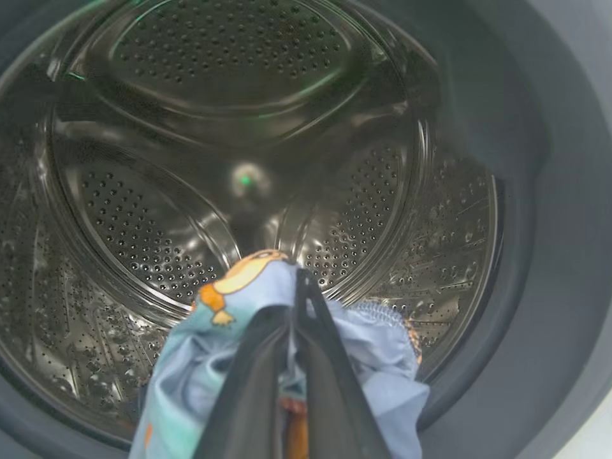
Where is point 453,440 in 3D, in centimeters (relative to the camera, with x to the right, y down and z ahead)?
(9.5, 13.6, 20.3)

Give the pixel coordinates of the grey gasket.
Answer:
(561,224)

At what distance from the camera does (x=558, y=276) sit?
16.9cm

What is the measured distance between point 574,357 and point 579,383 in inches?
0.47

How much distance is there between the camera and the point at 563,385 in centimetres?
15.3

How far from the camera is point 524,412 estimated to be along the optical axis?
0.17 meters

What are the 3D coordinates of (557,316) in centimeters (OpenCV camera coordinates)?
(13.4, 4.6, 16.7)

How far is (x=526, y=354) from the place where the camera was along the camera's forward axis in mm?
181

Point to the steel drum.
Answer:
(146,210)

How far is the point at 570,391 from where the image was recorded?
14.8 centimetres

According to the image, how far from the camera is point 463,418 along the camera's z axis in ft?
0.68

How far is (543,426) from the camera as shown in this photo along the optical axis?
0.16 metres

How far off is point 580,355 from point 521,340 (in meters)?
0.04

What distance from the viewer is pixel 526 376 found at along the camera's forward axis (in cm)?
17.6
